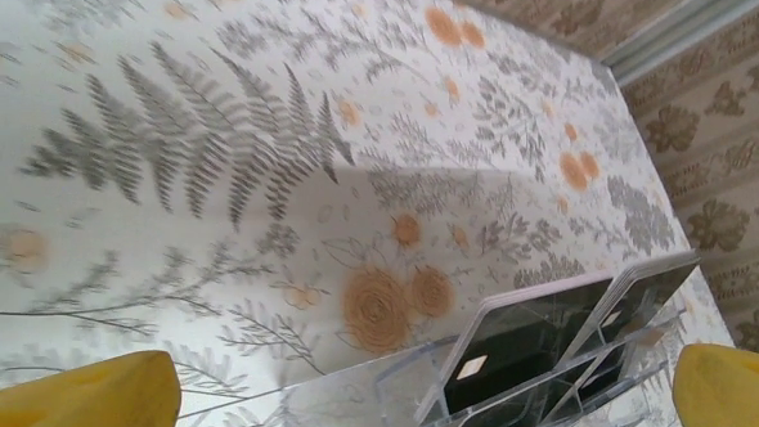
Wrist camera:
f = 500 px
tool tip to the cards @ x=520, y=338 along axis (millimetres) = 67
L/R offset to the cards @ x=520, y=338 (millimetres; positive means right) = 35
